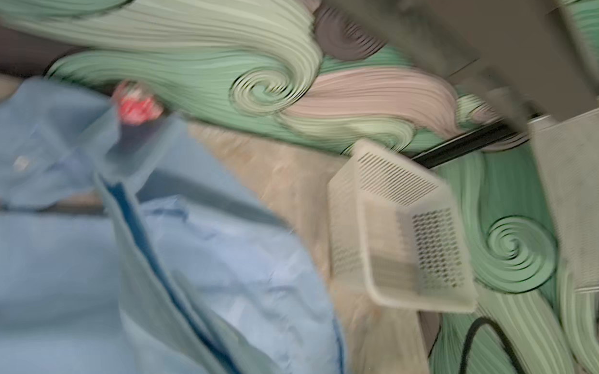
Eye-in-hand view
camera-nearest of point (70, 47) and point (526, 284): Point (70, 47).
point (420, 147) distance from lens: 803 mm.
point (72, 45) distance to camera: 352 mm.
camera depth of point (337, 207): 609 mm.
